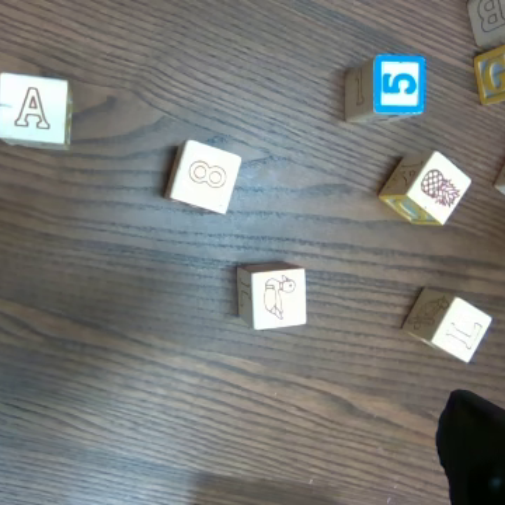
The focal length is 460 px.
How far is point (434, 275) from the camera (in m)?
0.29
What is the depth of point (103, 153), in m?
0.24
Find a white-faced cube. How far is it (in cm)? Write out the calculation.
Location: (35, 97)
Edges: (32, 146), (37, 77)
Apparent size = sqrt((37 - 32)**2 + (146 - 77)**2) = 69 px
True size ~ 3.1 cm
Distance = focal length * true size / apparent size = 460 * 3.1 / 69 = 20.7 cm
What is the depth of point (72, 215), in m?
0.24
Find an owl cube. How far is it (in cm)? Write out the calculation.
Location: (272, 281)
Edges: (270, 264), (274, 327)
Apparent size = sqrt((274 - 270)**2 + (327 - 264)**2) = 63 px
True size ~ 3.3 cm
Distance = focal length * true size / apparent size = 460 * 3.3 / 63 = 24.1 cm
